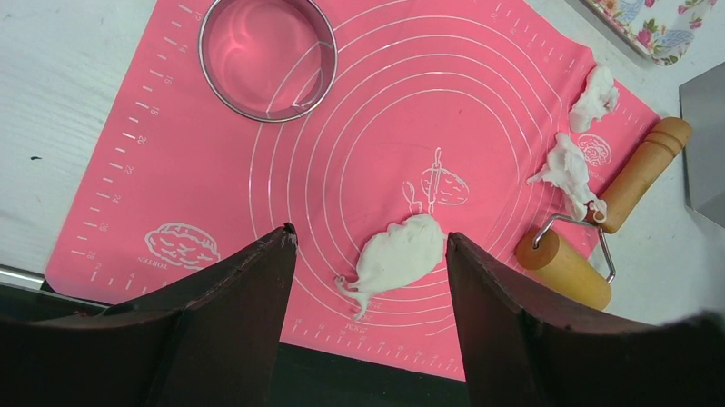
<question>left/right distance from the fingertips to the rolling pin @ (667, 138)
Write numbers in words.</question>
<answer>twenty-five centimetres to the right</answer>
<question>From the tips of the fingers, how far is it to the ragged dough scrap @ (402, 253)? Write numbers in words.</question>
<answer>fifteen centimetres</answer>
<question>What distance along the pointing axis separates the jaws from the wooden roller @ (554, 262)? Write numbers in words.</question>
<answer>seven centimetres</answer>
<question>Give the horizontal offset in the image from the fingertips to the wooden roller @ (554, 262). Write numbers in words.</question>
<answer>fourteen centimetres to the right</answer>
